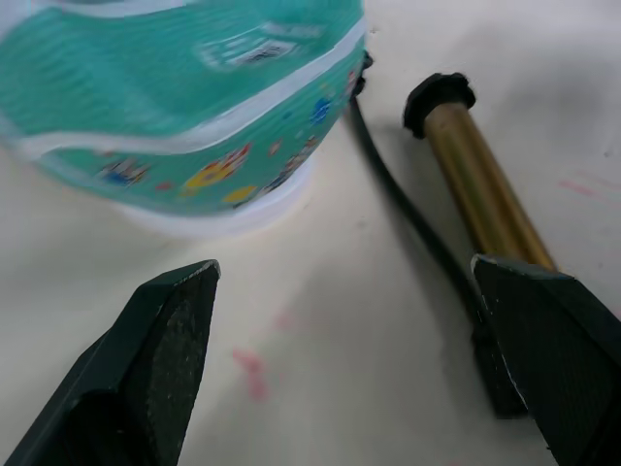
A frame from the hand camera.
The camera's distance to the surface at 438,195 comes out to 211 millimetres.
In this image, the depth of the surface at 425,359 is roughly 151 millimetres.
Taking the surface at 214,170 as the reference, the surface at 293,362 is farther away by 21 millimetres.
